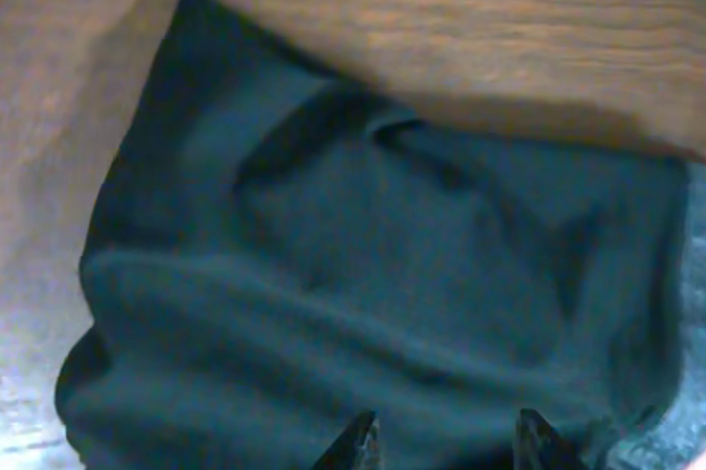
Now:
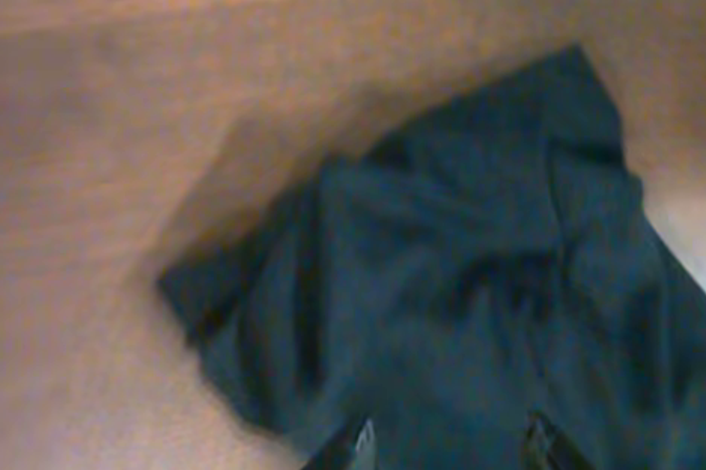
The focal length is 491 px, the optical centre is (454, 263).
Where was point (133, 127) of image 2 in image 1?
out of view
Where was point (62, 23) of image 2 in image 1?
out of view
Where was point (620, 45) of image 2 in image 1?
out of view
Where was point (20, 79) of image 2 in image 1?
out of view
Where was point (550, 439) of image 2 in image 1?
on the gripper
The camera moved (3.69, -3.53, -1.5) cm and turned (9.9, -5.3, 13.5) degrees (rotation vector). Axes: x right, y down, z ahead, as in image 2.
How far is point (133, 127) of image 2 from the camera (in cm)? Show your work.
Match in image 1: out of view, so can't triangulate
Depth by eye ~ 18.7 cm
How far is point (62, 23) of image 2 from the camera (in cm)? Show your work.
Match in image 1: out of view, so can't triangulate
Depth by eye ~ 17.9 cm
